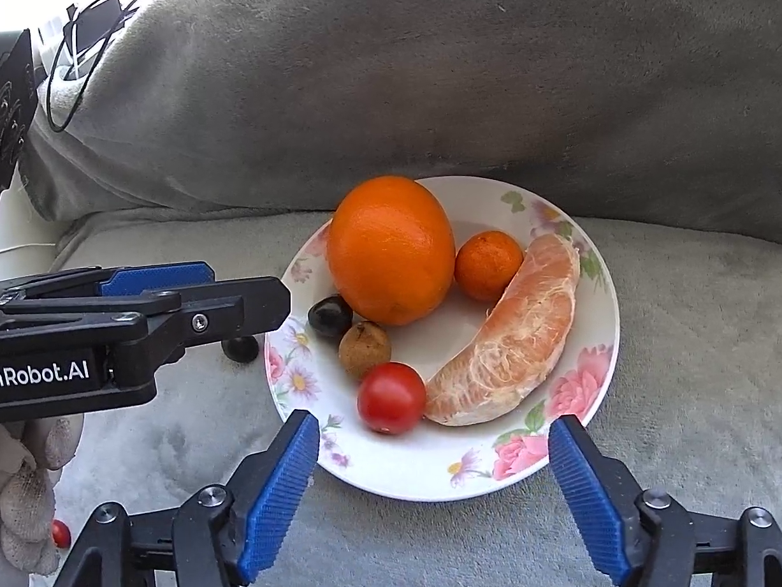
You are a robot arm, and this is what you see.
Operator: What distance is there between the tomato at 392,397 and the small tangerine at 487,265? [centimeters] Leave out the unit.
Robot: 7.9
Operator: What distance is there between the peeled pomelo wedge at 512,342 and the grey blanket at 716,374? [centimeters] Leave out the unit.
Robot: 12.6
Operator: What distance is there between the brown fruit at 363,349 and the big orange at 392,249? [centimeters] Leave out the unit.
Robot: 5.1
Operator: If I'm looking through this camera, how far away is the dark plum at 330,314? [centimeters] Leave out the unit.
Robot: 19.7
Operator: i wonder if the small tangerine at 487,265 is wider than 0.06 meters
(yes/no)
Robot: No.
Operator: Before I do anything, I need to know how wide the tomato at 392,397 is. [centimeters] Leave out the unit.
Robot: 3.2
